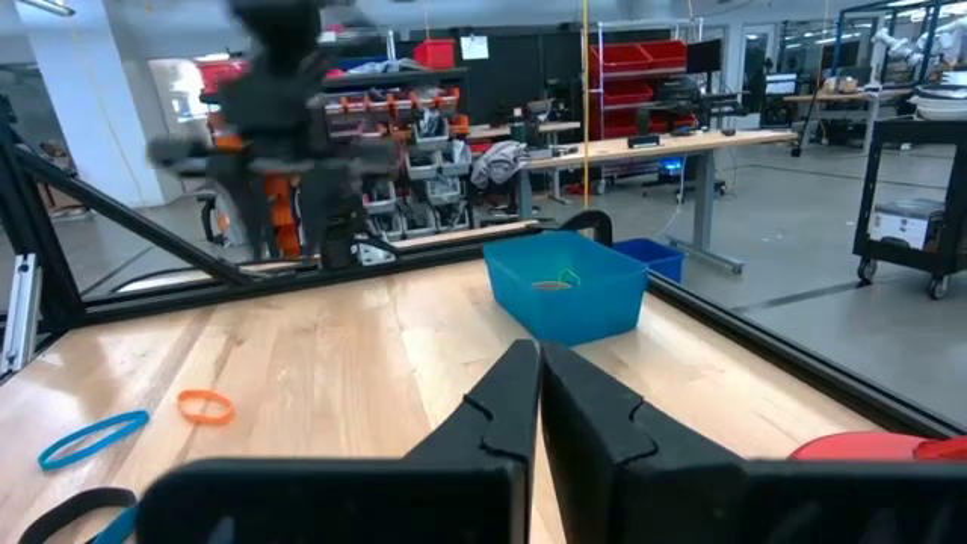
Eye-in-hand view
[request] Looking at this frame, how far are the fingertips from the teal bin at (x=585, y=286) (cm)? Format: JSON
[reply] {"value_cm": 37.2}
